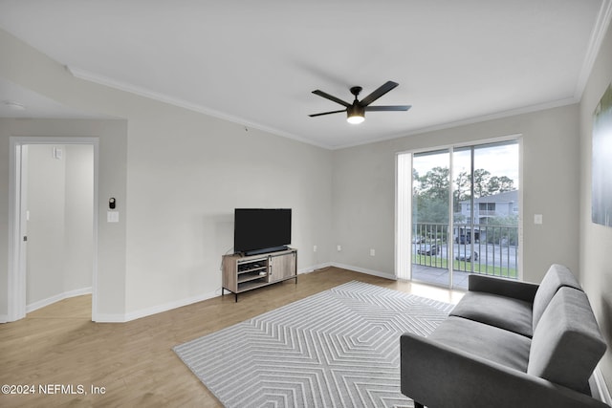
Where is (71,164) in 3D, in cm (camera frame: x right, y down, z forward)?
(-327, -55, 360)

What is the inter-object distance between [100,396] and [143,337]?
2.58ft

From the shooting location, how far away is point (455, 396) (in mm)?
1282

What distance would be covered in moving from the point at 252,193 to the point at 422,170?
295cm

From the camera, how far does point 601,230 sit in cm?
190

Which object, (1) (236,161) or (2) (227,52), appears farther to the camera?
(1) (236,161)

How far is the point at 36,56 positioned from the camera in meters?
2.20

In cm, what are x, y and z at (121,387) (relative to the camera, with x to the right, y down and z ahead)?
(-132, 131, 184)

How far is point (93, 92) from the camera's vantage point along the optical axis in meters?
2.62

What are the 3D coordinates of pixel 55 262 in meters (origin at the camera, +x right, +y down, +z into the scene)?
(-3.29, 0.77, 3.39)

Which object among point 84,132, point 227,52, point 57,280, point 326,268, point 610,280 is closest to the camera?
point 610,280

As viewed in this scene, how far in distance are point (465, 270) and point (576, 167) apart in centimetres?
216

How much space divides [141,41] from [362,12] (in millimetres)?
1742

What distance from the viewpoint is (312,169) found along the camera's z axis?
5.22m

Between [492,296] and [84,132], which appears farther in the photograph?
[84,132]

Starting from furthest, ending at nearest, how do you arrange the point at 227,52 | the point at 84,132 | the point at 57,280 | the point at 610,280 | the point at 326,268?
the point at 326,268
the point at 57,280
the point at 84,132
the point at 227,52
the point at 610,280

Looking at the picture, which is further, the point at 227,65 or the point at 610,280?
the point at 227,65

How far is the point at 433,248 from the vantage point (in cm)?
467

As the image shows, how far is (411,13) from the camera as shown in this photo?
68.7 inches

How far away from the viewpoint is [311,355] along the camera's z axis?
223 cm

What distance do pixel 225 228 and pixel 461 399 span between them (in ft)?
10.6

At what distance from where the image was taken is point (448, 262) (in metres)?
4.09

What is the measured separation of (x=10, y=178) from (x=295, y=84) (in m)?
3.22
